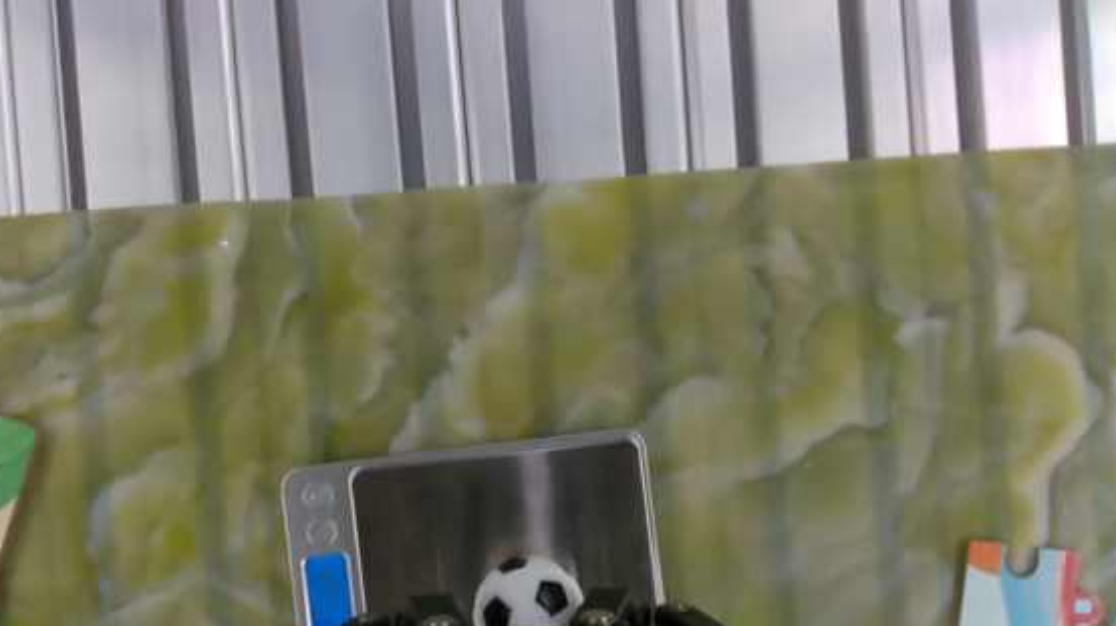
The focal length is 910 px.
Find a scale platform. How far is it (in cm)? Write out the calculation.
Location: (407, 522)
Endpoints: (291, 558), (650, 513)
Apparent span = √((650 - 291)² + (558 - 513)²) = 362 px
Real span ≈ 12.6 cm
Depth = focal length × real span / apparent span = 910 × 12.6 / 362 = 31.7 cm
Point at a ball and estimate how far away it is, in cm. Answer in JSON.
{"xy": [528, 592], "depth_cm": 26.6}
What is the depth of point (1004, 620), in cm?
32.9
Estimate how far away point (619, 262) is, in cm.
32.6
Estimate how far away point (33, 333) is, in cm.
32.4
